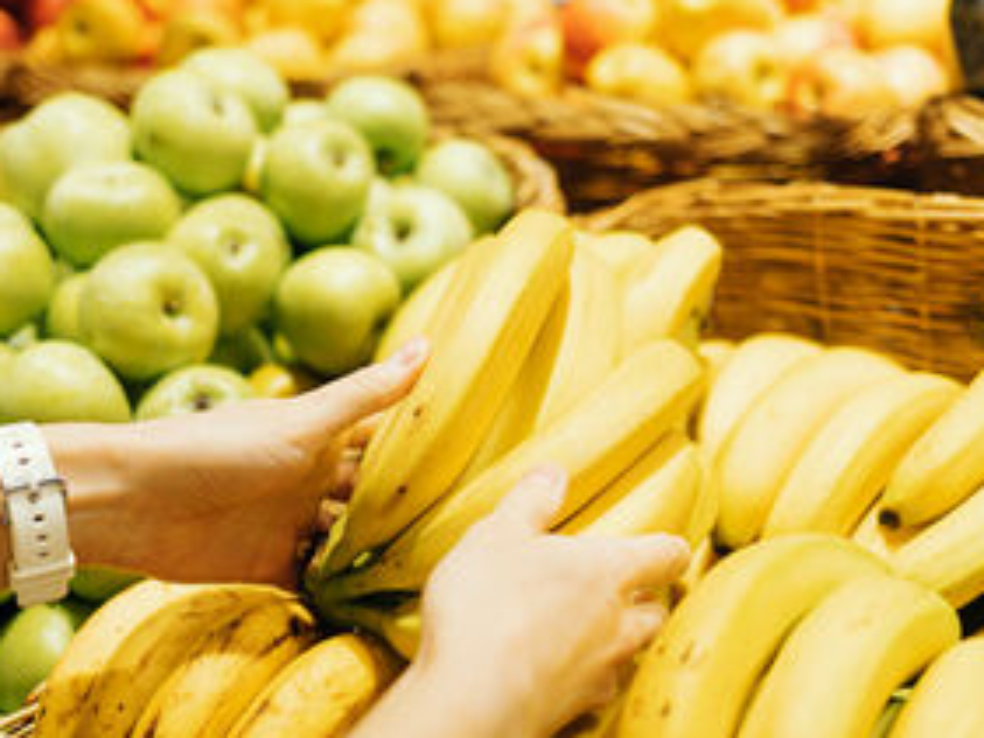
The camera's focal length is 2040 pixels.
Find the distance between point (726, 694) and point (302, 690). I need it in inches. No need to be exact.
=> roughly 6 in
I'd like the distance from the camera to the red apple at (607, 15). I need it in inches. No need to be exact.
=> About 55 in.
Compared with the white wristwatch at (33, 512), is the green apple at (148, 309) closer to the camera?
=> Nope
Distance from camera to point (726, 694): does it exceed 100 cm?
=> Nope
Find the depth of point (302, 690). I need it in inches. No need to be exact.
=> Point (302, 690) sits about 30 in away.
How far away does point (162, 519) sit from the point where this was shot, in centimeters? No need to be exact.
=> Its depth is about 85 cm.
